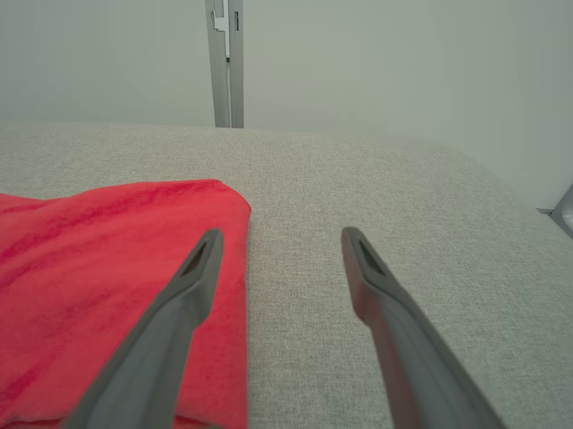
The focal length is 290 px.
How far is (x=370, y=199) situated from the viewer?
308mm

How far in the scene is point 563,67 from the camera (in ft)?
2.19

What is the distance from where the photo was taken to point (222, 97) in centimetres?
71.0

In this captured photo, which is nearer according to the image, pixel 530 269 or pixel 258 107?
pixel 530 269

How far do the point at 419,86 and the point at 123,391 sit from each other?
0.81m

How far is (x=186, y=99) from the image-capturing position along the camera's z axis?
70.4 centimetres

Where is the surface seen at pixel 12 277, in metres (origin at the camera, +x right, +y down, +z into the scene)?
(-0.158, 0.036, 0.157)

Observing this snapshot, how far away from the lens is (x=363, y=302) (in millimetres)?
86

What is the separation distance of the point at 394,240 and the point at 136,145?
319 millimetres

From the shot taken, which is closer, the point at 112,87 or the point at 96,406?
the point at 96,406

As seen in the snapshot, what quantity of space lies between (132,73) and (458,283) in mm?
759

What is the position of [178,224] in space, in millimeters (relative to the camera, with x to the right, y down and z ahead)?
(-78, 8, 210)

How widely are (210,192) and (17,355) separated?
0.15m

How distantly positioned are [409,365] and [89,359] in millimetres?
146

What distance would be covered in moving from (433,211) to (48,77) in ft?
2.85

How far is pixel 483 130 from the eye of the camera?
765 mm

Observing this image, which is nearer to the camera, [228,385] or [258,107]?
[228,385]

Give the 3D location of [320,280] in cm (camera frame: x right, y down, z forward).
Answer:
(2.5, 5.0, 21.9)

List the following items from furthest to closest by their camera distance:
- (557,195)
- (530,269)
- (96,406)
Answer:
1. (557,195)
2. (530,269)
3. (96,406)

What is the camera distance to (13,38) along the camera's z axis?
605 millimetres

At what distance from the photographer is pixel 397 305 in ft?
0.25

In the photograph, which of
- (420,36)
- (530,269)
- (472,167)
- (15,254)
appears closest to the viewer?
(15,254)

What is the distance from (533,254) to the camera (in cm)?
27.0
